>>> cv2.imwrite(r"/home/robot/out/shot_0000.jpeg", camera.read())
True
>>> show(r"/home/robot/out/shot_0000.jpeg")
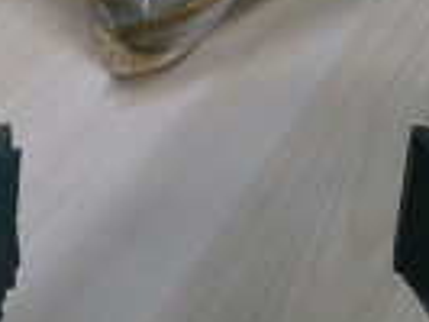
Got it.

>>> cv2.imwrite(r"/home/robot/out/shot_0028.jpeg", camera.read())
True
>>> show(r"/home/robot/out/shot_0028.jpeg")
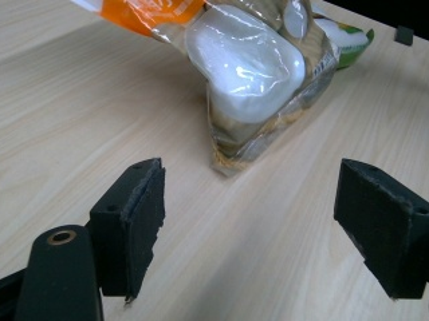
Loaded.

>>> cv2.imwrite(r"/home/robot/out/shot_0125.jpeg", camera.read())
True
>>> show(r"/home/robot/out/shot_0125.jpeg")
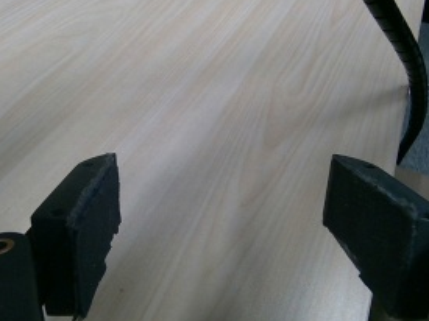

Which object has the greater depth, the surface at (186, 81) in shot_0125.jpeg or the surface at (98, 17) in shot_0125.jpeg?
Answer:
The surface at (98, 17) in shot_0125.jpeg.
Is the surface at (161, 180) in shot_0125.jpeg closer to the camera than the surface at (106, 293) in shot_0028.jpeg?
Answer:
No.
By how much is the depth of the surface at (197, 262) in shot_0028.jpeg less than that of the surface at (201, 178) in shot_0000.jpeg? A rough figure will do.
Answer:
0.06 meters.
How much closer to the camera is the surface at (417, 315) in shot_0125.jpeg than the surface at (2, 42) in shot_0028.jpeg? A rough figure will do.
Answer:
0.18 meters.
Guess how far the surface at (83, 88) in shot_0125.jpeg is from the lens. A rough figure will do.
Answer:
0.22 meters.
